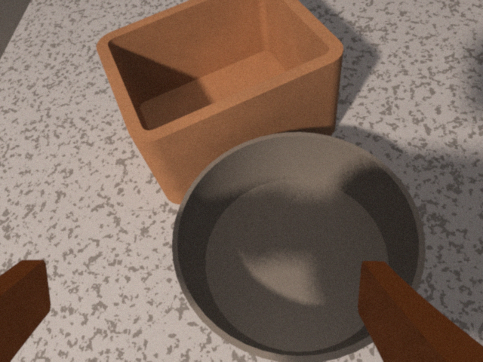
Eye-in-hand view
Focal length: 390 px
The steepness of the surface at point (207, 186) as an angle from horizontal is 81 deg.
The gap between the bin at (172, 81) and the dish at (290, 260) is 5 millimeters.
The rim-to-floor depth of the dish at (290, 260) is 29 millimeters.
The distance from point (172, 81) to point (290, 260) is 140 millimeters.
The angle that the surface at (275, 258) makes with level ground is 0 deg.
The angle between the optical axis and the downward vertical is 33 deg.
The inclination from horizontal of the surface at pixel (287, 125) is 90 deg.
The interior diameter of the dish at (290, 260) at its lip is 97 millimeters.
